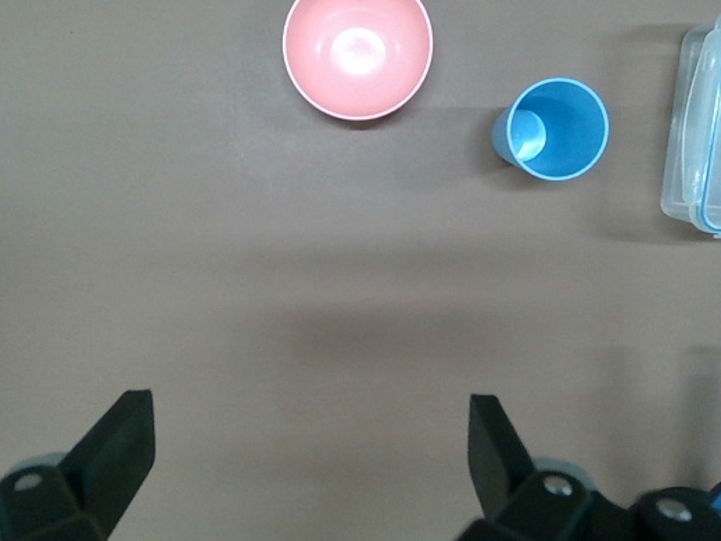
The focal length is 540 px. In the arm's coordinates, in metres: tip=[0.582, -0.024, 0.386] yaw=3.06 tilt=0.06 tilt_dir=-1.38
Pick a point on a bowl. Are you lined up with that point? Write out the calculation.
Bowl: pixel (358, 40)
Spot straight below the gripper: (343, 245)
Gap right in the image: about 0.017 m
Gap up in the image: about 0.203 m
Image right, in the arm's axes = (cos(yaw), sin(yaw)) = (cos(3.06), sin(3.06)) = (-0.997, 0.082)
Image up, in the arm's axes = (-sin(yaw), cos(yaw)) = (-0.082, -0.997)
Move = gap right * image right + gap up * image up = 0.017 * (-0.997, 0.082) + 0.203 * (-0.082, -0.997) = (-0.034, -0.201) m
New position = tip + move = (0.582, -0.024) + (-0.034, -0.201) = (0.548, -0.225) m
Length of the move = sqrt((-0.034)^2 + (-0.201)^2) = 0.204 m
Lined up (within 0.02 m)? 0.204 >= 0.02, so no
